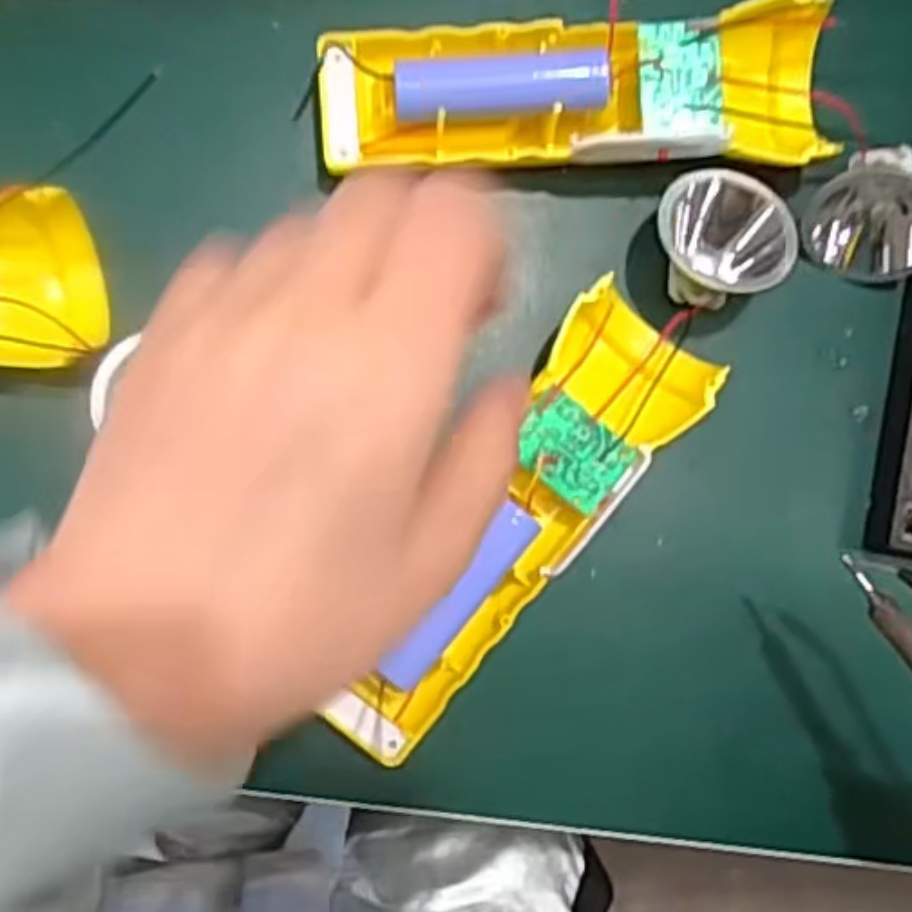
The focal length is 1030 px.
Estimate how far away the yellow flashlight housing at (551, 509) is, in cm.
32.5
